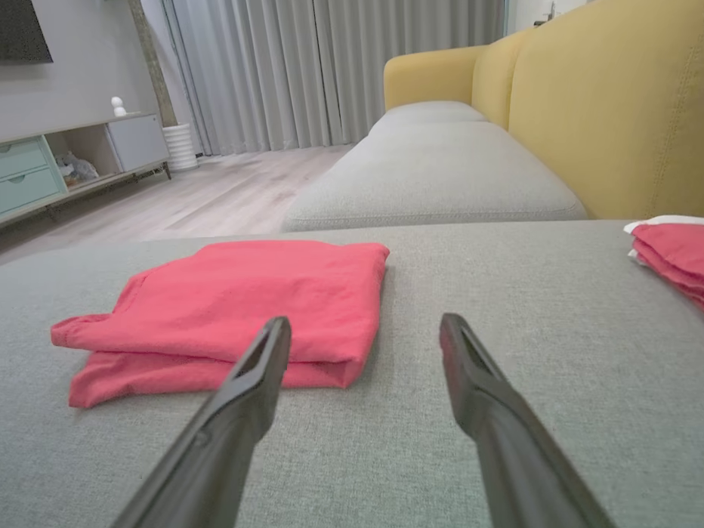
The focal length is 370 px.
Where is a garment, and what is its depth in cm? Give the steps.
Position in the image: (239, 312)
Edge pixels: (51, 333), (380, 307)
Apparent size = √((380 - 51)² + (333 - 307)²) = 330 px
Actual size ≈ 22.5 cm
Depth = focal length · actual size / apparent size = 370 · 22.5 / 330 = 25.2 cm
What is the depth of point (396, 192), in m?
0.671
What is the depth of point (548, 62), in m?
0.969
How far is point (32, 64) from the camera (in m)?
2.141
